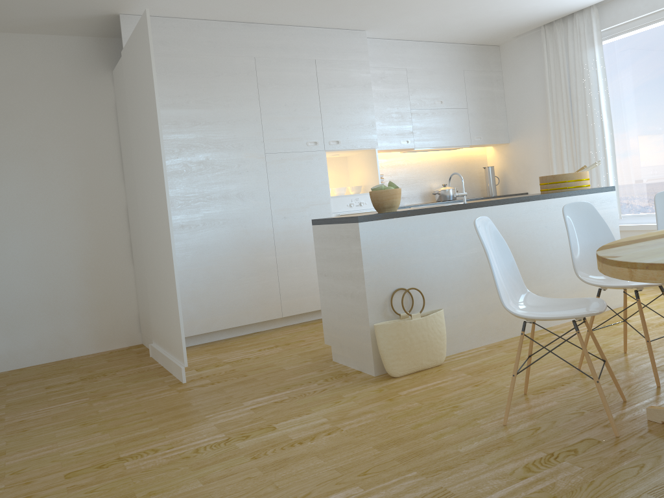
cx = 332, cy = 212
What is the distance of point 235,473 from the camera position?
2296mm

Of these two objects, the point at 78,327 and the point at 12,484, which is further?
the point at 78,327

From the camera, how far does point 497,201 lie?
12.8 feet

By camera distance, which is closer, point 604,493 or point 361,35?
point 604,493

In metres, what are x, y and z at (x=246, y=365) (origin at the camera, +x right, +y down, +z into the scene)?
(-0.59, 1.05, 3.94)

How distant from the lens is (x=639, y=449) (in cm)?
213

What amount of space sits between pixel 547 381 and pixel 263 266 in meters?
2.67

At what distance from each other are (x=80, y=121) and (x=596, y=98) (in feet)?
15.9

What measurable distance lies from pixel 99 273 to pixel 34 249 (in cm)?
54

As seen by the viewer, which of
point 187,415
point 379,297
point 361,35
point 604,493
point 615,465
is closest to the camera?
point 604,493

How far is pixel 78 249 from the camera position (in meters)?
4.84

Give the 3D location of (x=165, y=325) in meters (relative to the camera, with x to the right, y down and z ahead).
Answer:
(-1.18, 0.80, 4.06)

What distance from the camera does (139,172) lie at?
4316 millimetres

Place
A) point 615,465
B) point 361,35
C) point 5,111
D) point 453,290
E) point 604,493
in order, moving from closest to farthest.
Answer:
point 604,493, point 615,465, point 453,290, point 5,111, point 361,35

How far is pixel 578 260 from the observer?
123 inches

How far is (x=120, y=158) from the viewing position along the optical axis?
503cm

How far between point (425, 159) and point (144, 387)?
414 cm

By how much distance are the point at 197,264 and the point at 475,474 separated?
3139 millimetres

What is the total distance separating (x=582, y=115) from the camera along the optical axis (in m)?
5.79

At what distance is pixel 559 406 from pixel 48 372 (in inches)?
143

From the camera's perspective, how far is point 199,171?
15.6 feet

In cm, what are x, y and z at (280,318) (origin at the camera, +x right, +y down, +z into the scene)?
(-46, 95, 514)

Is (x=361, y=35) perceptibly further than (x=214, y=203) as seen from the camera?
Yes
